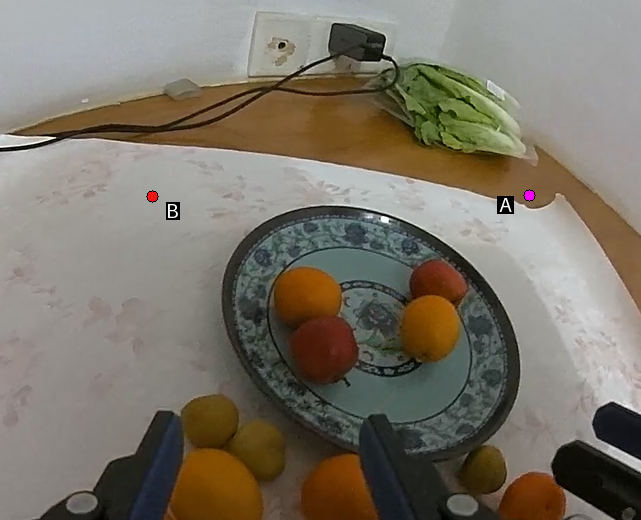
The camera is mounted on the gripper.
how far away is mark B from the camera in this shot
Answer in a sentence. In camera coordinates, mark B has a depth of 28.3 cm.
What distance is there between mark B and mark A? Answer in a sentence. The Euclidean distance from mark B to mark A measures 42.4 cm.
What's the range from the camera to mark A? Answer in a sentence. The estimated depth of mark A from the camera is 47.3 cm.
